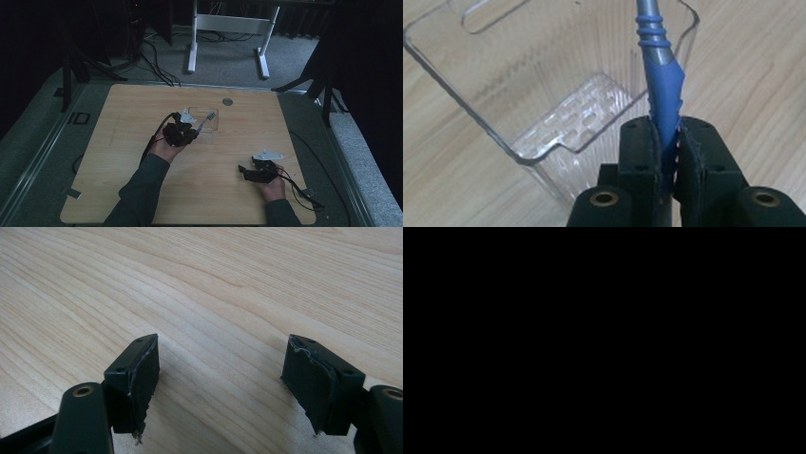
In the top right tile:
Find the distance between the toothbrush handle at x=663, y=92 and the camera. roughly 8.9 centimeters
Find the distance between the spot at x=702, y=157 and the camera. roughly 8.0 centimeters
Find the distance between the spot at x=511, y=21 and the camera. roughly 19.6 centimeters
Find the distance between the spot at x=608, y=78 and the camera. roughly 28.1 centimeters
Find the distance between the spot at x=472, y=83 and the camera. roughly 20.1 centimeters
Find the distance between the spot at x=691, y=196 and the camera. roughly 8.0 centimeters
